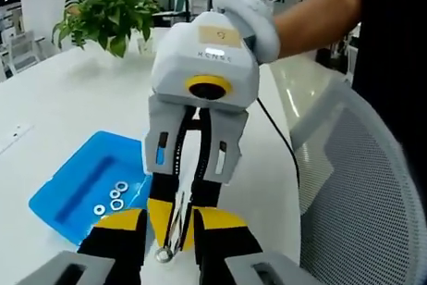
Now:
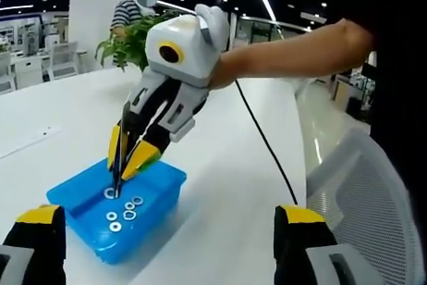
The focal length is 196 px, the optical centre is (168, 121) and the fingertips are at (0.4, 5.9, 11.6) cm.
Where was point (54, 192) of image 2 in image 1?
[37, 198]
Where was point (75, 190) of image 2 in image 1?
[55, 192]
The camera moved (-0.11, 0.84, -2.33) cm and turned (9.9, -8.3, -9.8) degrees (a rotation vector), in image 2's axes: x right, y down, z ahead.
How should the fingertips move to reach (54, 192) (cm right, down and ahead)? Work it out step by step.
In image 1: (37, 198)
Lens distortion: large, but it has little effect on this depth
With the camera's turn undone = (37, 198) rotated by (-9.9, 8.3, 9.8) degrees = (54, 209)
Shift in y = 209 - 192 = 17 px
Pixels from centre = 209 - 121 = 88 px
Depth = (focal length * move down - pixels from centre * move ahead) / shift = (196 * 0.84 - 88 * (-2.33)) / 17 = (164.64 - (-205.04)) / 17 = 369.68 / 17 = 21.7 cm
Right of the camera ~ -15.2 cm
Down from the camera ~ 9.5 cm
Offset = (right, down, depth) - fingertips = (-15.2, 9.5, 21.7) - (0.4, 5.9, 11.6) = (-15.6, 3.6, 10.1) cm
Is that point where the fingertips would close? no
